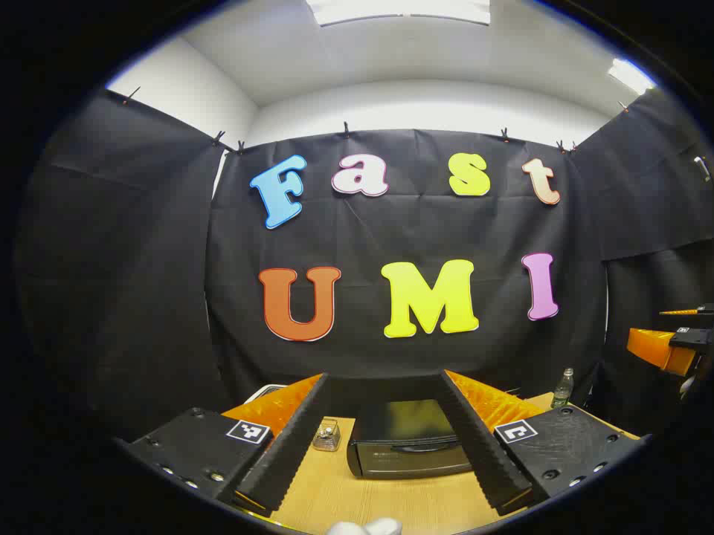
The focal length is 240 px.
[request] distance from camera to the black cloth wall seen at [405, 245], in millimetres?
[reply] Approximately 788 millimetres.
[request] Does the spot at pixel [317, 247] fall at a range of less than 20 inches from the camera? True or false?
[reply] False.
